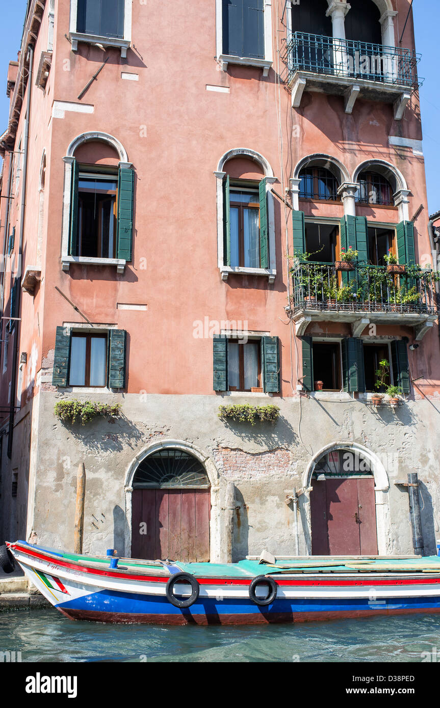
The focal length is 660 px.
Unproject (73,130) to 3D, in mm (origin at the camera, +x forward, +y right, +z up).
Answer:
(14125, -3138, 4795)

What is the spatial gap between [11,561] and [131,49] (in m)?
11.1

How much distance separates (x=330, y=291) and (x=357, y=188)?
300 centimetres

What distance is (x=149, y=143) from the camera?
1455 cm

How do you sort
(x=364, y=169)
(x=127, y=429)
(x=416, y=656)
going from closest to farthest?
(x=416, y=656) → (x=127, y=429) → (x=364, y=169)

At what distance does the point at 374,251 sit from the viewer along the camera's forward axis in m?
16.0

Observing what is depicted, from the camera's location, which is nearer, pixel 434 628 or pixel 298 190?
pixel 434 628

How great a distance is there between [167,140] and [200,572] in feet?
30.2

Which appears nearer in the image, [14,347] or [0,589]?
[0,589]

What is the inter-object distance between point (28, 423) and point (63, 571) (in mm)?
4713

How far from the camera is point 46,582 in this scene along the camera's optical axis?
35.8 feet

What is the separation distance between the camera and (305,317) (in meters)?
14.1

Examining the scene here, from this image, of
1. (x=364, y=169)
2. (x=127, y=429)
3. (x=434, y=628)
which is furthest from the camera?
(x=364, y=169)

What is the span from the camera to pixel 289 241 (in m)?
15.0

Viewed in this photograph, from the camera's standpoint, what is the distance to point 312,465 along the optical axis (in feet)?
46.2

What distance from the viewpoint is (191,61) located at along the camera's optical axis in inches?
595

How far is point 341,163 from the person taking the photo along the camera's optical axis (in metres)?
15.7

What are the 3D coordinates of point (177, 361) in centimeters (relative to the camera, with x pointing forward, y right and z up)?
(1390, -89, -16)

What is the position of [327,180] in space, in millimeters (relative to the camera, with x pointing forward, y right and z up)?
(16047, 2621, 4242)

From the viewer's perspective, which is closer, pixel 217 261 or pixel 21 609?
pixel 21 609

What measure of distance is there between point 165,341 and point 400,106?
8236mm

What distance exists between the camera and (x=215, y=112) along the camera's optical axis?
1509 cm

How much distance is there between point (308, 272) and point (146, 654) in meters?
8.66
